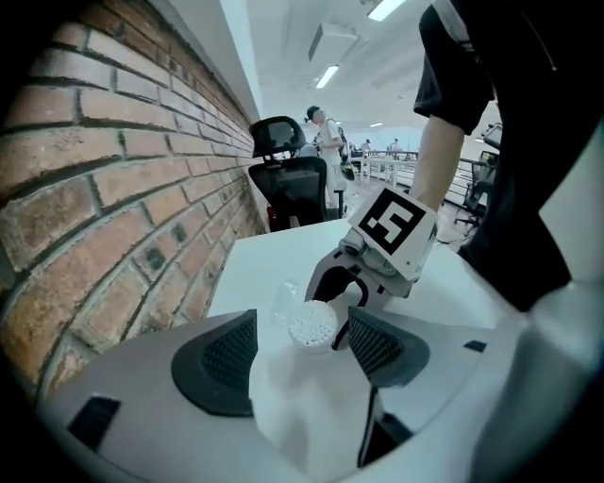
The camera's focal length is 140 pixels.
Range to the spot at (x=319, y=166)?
67.9 centimeters
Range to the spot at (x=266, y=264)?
35.6 centimeters
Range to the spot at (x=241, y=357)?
6.6 centimeters
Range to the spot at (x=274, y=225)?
137.4 centimeters
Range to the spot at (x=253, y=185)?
102.0 centimeters
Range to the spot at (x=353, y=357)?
16.0 centimeters
